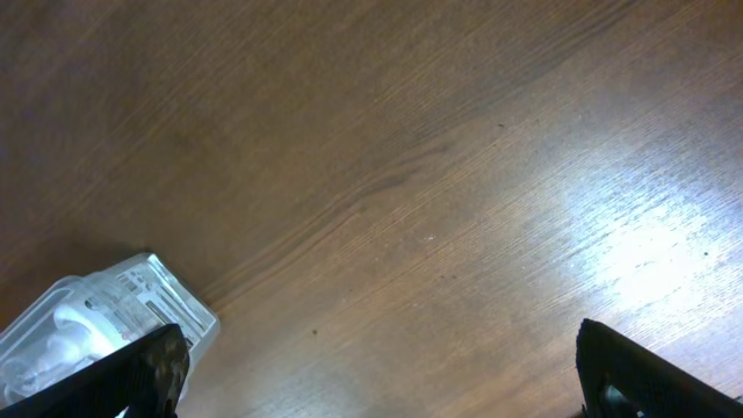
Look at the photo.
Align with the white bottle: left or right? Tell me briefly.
Left.

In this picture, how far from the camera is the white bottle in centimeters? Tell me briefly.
Somewhere near 29.3 cm.

